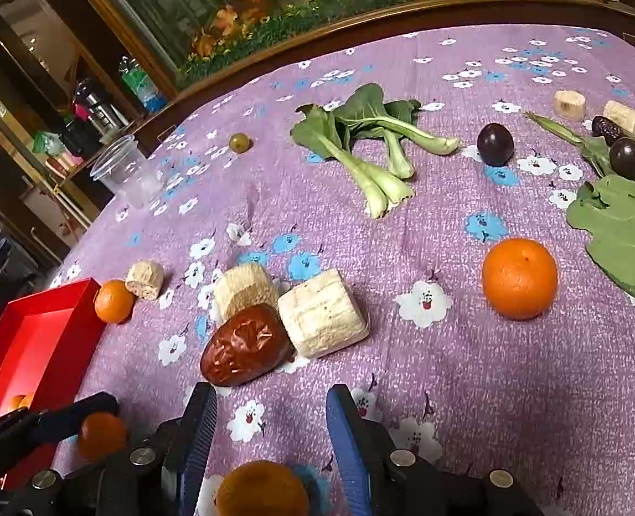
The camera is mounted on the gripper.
So which is further, the spot at x=522, y=309 or the spot at x=223, y=68? Reply in plain English. the spot at x=223, y=68
In terms of distance to the camera, which is greater: the spot at x=166, y=367 or the spot at x=43, y=98? Reply in plain English. Looks like the spot at x=43, y=98.
From where this photo was taken, how far away is the spot at x=294, y=67 in cm? Reply in plain English. Around 53.9 centimeters.
